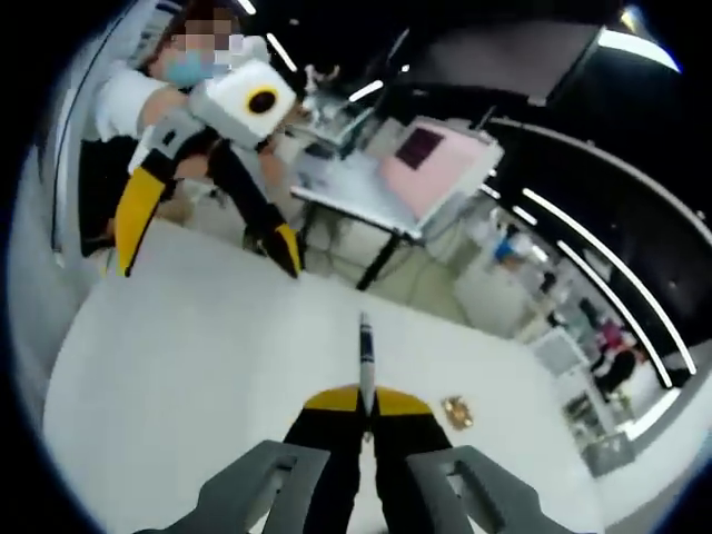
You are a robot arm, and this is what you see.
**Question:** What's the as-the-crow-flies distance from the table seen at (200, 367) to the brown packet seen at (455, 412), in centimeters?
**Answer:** 36.3 cm

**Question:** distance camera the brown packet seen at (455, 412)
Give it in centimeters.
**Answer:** 32.1 cm

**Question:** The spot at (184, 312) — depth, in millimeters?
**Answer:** 207 mm

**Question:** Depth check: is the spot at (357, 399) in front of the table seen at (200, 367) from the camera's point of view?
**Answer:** yes

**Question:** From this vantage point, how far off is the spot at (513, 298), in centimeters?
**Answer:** 206.4 cm

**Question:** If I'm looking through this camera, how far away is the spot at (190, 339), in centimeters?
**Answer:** 19.1 cm

